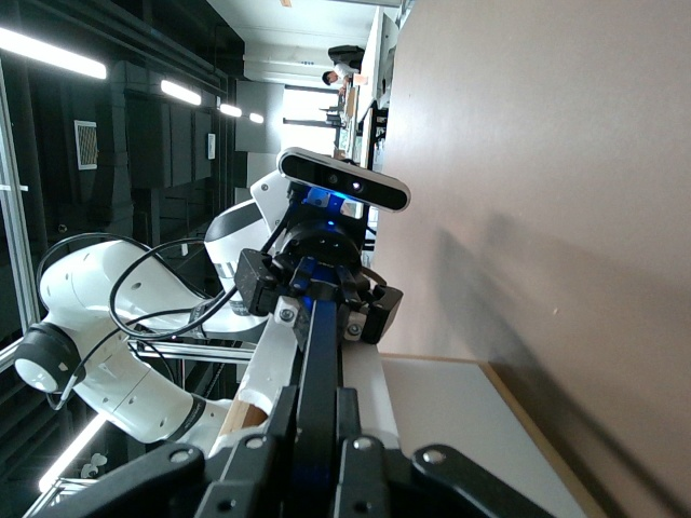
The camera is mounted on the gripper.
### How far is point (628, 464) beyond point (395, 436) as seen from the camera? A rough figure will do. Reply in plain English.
5 cm, approximately.

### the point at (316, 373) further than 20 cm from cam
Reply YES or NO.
NO.

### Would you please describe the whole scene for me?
The view is turned sideways and shows a white robot arm with black joints and loose black cables, carrying a black gripper and a camera-like bar. A plain, brownish surface fills the right side, while a dark ceiling with bright strip lights is on the left. In the background at the top, a person with dark hair is near some tables.

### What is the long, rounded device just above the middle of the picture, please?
It is a camera-like sensor bar with a black front and a silver casing.

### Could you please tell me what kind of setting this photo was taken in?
An indoor lab or workshop

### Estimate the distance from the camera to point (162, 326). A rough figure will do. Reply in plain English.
51 cm from the camera.

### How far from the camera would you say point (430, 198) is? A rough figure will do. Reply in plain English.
Depth: 65 cm.

